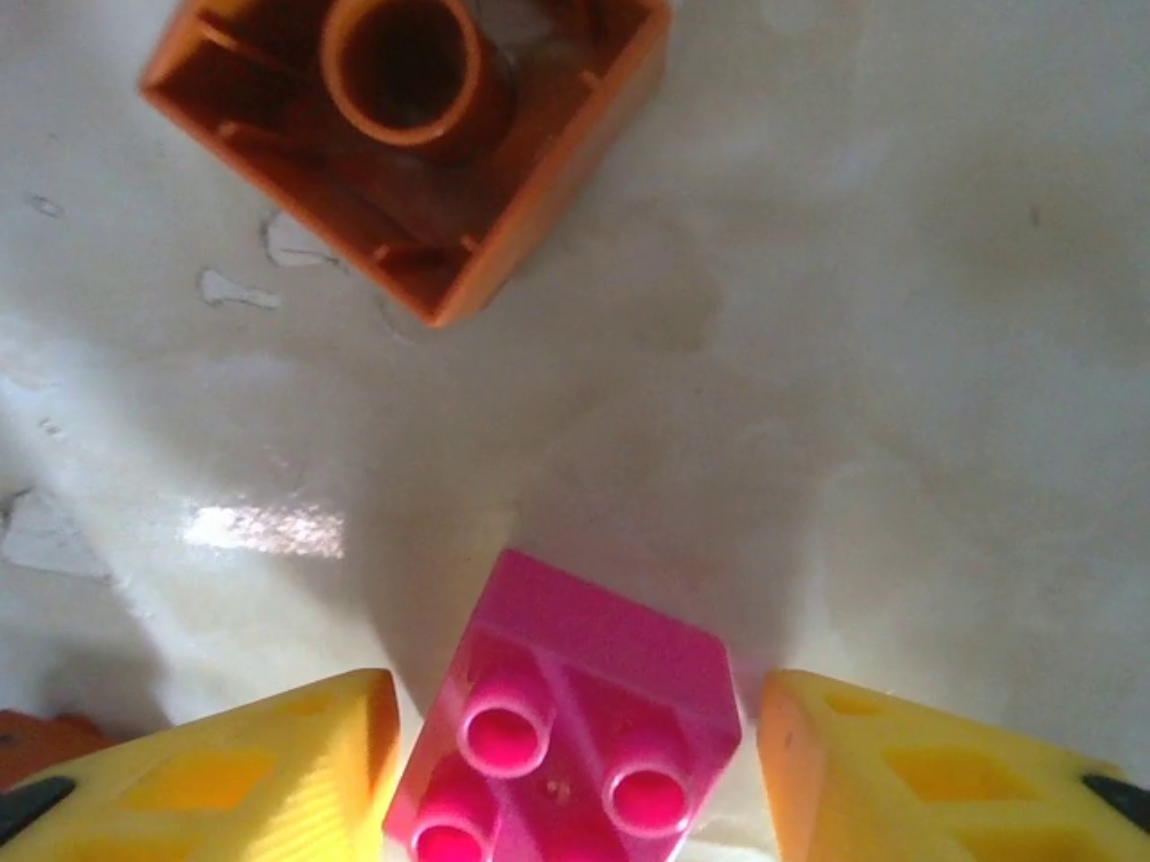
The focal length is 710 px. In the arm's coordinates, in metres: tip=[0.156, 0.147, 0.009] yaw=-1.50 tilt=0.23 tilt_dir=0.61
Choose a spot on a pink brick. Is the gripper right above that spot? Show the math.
Pink brick: pixel (575, 719)
Going straight down, the gripper lands at: (580, 705)
Offset right in the image: about 0.002 m
Offset up in the image: about 0.008 m
Image right, in the arm's axes = (cos(yaw), sin(yaw)) = (cos(-1.50), sin(-1.50)) = (0.071, -0.997)
Image up, in the arm's axes = (-sin(yaw), cos(yaw)) = (0.997, 0.071)
Move = offset right * image right + offset up * image up = 0.002 * (0.071, -0.997) + 0.008 * (0.997, 0.071) = (0.008, -0.001) m
Goal = tip + move = (0.156, 0.147) + (0.008, -0.001) = (0.164, 0.146) m
Distance to move = sqrt(0.008^2 + (-0.001)^2) = 0.008 m
Lined up (within 0.02 m)? 0.008 < 0.02, so yes
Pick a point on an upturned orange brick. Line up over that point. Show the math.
Upturned orange brick: pixel (406, 135)
Going straight down, the gripper lands at: (580, 705)
Offset right in the image: about -0.011 m
Offset up in the image: about 0.067 m
Image right, in the arm's axes = (cos(yaw), sin(yaw)) = (cos(-1.50), sin(-1.50)) = (0.071, -0.997)
Image up, in the arm's axes = (-sin(yaw), cos(yaw)) = (0.997, 0.071)
Move = offset right * image right + offset up * image up = -0.011 * (0.071, -0.997) + 0.067 * (0.997, 0.071) = (0.066, 0.016) m
Goal = tip + move = (0.156, 0.147) + (0.066, 0.016) = (0.222, 0.163) m
Distance to move = sqrt(0.066^2 + 0.016^2) = 0.068 m
Lined up to begin with (within 0.02 m)? 0.068 >= 0.02, so no
